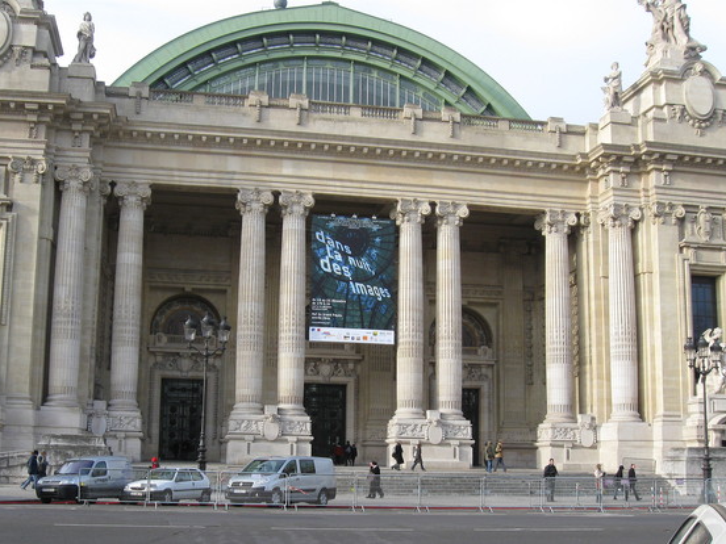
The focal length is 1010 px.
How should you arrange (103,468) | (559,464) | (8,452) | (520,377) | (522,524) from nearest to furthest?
(522,524), (103,468), (8,452), (559,464), (520,377)

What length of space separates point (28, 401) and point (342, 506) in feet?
43.6

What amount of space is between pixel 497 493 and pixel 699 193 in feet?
56.2

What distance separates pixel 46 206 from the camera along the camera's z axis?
118 feet

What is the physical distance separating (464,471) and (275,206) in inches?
507

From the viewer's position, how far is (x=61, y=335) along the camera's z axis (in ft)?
116

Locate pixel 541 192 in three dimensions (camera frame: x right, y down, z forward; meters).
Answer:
(7.27, -3.24, 41.27)

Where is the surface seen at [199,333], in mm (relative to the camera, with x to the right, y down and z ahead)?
(-7183, 2683, 44240)

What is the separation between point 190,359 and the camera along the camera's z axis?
43.4 m

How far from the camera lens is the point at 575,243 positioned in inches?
1671

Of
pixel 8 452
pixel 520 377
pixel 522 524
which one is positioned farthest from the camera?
pixel 520 377

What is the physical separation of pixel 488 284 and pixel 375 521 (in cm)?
2599

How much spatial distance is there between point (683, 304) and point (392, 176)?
12477mm

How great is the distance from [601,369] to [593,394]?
3.43 ft

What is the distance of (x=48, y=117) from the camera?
35.6 m

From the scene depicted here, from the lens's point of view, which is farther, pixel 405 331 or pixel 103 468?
pixel 405 331

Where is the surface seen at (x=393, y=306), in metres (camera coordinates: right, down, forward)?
(1.21, 1.37, 39.61)

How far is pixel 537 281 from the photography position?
4655cm

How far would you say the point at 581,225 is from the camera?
41439mm

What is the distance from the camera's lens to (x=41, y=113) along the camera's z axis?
117 feet

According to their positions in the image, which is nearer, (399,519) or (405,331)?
(399,519)

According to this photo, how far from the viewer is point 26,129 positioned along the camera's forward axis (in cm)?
3566

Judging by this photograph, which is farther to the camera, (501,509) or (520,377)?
(520,377)
